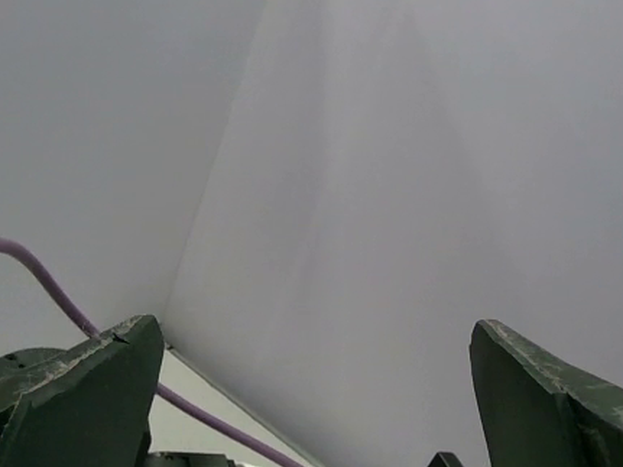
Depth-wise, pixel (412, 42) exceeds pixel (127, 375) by 71.2 centimetres.
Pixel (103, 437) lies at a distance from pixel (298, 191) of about 87.2 centimetres.
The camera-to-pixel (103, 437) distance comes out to 11.3 centimetres.
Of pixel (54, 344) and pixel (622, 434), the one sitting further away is pixel (54, 344).
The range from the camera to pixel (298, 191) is 97.7 centimetres.
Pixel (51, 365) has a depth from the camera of 10.7 centimetres.
